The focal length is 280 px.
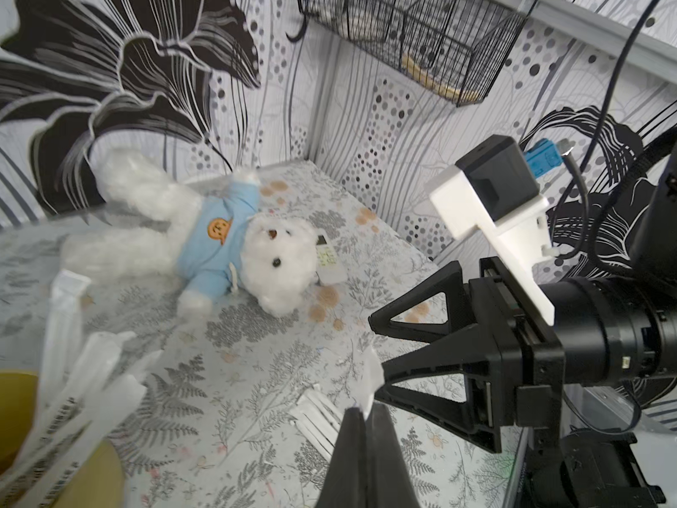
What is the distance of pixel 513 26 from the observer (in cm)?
44.5

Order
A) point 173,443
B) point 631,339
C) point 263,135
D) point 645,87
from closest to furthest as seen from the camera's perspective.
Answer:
1. point 631,339
2. point 173,443
3. point 645,87
4. point 263,135

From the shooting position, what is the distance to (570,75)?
0.44 m

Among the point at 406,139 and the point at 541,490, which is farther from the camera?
the point at 406,139

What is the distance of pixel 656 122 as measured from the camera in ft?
1.25

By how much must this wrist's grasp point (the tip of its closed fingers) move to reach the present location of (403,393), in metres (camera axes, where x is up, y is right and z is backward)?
(-0.027, 0.031, -0.073)

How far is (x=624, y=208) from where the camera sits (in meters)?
0.44

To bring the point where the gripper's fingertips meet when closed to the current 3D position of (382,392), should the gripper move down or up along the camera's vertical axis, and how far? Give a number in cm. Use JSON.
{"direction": "down", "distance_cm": 2.6}

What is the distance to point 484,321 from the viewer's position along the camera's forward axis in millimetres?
150

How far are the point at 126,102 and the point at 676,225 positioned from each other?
2.081ft

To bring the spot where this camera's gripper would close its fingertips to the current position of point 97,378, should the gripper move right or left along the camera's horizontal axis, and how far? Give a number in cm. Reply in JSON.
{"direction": "left", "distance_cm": 15.0}

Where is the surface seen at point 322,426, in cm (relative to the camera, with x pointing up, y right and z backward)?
(-20.3, -1.8, -36.1)

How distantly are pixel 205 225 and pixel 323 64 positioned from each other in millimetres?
508

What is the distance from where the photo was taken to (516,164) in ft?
0.41

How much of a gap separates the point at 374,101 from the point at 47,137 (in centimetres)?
57.5

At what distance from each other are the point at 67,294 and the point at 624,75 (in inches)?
26.66

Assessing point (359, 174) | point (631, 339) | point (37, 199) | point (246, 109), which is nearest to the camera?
point (631, 339)

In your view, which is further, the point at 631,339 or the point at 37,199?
the point at 37,199

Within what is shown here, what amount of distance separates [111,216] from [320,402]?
43.2 centimetres

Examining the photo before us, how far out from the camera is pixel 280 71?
63.1 cm

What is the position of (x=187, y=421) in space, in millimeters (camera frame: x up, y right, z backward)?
(-176, -168, -337)

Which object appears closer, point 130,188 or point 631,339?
point 631,339

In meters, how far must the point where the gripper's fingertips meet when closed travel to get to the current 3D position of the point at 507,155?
0.12

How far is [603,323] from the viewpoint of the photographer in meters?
0.14

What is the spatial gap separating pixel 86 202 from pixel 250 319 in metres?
0.34

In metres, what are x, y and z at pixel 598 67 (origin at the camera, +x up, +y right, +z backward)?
(0.271, 0.403, -0.411)

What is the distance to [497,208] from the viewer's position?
0.14 m
